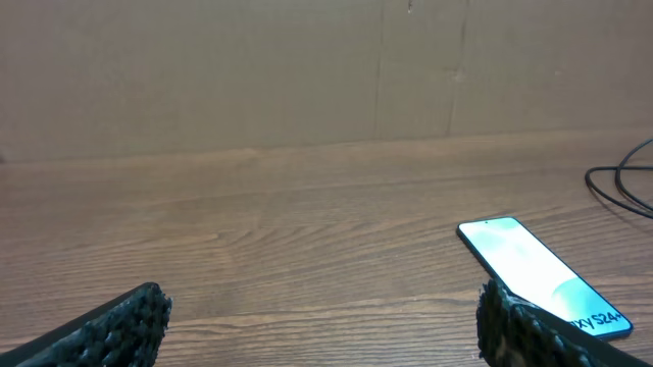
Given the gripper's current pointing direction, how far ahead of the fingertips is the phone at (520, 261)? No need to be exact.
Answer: Around 19cm.
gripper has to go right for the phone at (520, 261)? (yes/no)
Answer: Yes.
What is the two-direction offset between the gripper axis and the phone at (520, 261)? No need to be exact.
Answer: 20cm to the right, then 14cm down.
